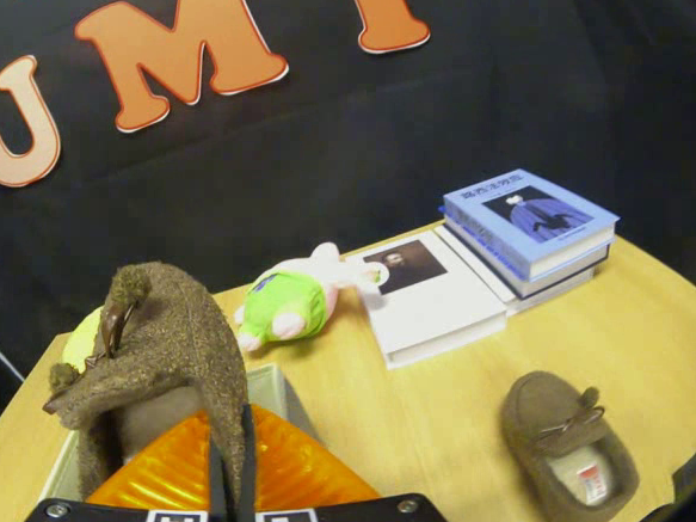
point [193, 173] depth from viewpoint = 0.713 m
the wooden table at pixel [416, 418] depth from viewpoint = 0.396 m
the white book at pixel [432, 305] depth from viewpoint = 0.513 m
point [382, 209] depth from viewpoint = 0.834 m
